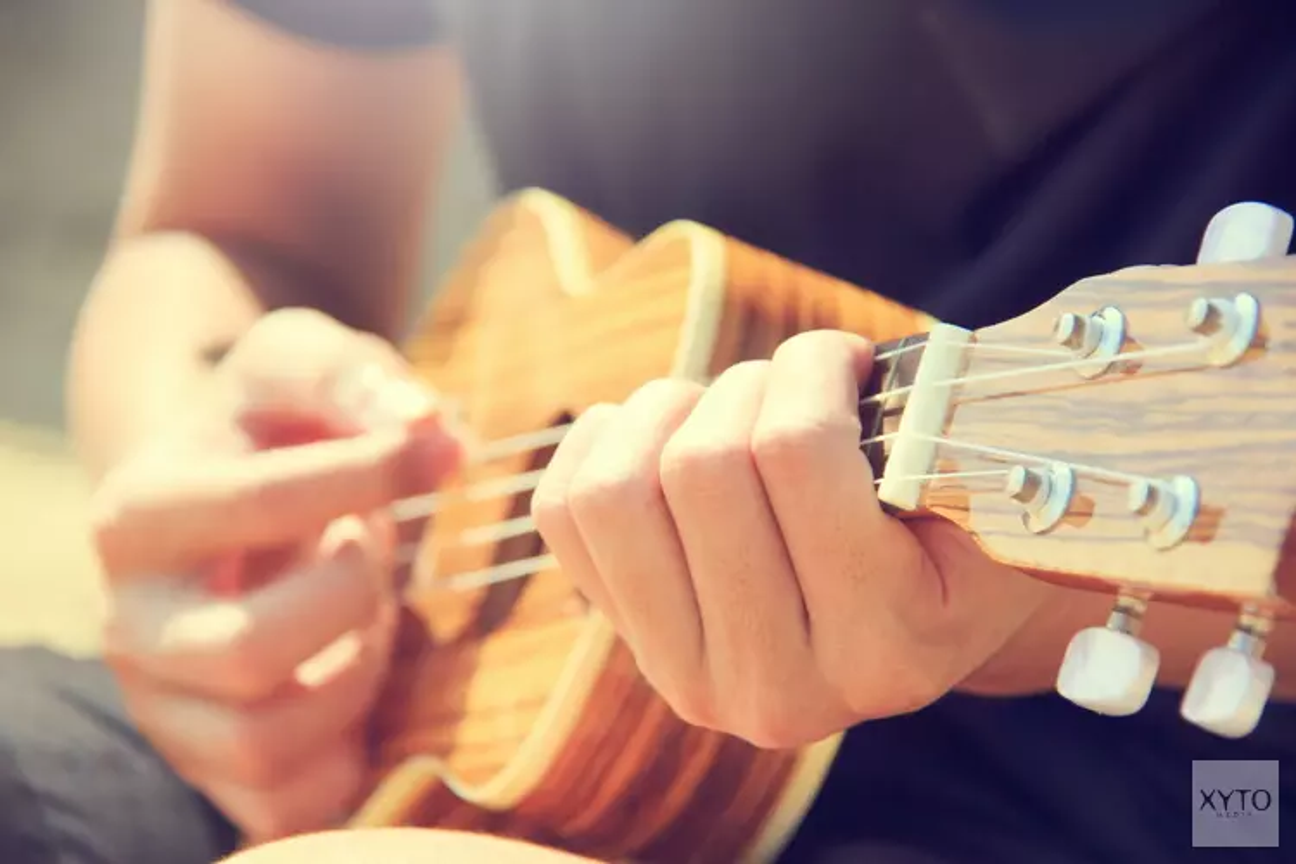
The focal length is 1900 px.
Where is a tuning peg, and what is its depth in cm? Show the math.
Location: (1231, 683)
Edges: (1208, 731), (1262, 617)
Apparent size = sqrt((1262 - 1208)^2 + (731 - 617)^2) = 126 px
Real size ≈ 2.3 cm
Distance = focal length * real size / apparent size = 1900 * 2.3 / 126 = 34.7 cm
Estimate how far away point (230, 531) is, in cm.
51.1
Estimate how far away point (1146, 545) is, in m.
0.355
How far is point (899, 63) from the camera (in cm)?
51.8
